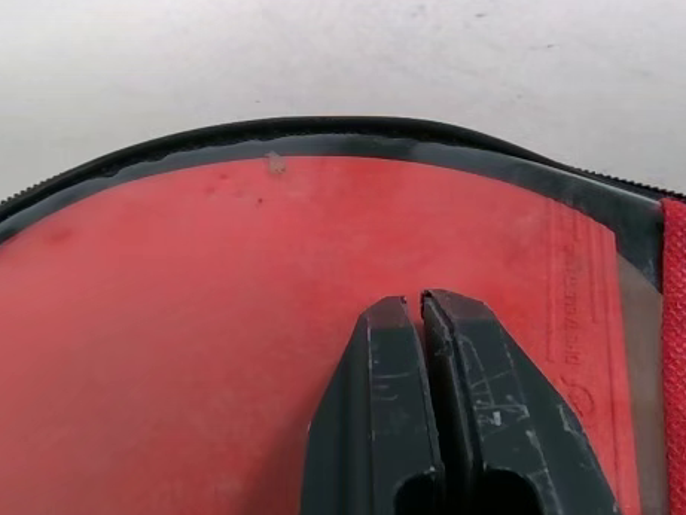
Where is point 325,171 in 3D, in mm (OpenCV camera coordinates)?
(-4, -19, 134)

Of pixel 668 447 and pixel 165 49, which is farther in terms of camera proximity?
pixel 165 49

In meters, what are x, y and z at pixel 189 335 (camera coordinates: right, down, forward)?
(-0.029, 0.015, 0.111)

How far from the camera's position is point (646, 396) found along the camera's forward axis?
3.62 inches

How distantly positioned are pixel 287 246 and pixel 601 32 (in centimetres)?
11.6

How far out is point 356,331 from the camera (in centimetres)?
8.9

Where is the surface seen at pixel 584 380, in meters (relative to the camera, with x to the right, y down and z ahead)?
(0.039, 0.020, 0.095)

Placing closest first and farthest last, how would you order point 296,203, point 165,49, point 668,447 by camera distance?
point 668,447 → point 296,203 → point 165,49

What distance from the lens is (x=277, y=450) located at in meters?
0.095

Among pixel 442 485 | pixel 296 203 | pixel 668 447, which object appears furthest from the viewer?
pixel 296 203

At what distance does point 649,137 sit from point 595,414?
8.4cm

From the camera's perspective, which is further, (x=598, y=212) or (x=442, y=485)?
(x=598, y=212)

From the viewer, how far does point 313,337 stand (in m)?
0.107

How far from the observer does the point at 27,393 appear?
10.9 centimetres

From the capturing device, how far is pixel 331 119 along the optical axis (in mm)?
145

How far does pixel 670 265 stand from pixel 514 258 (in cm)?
2.8

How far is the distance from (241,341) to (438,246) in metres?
0.042

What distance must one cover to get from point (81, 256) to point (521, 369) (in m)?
0.095

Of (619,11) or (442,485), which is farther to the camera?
(619,11)

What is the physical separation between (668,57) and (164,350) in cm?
14.9

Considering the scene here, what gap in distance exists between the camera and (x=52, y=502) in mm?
97

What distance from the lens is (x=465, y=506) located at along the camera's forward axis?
6.2 centimetres

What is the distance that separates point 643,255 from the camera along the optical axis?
0.354 feet
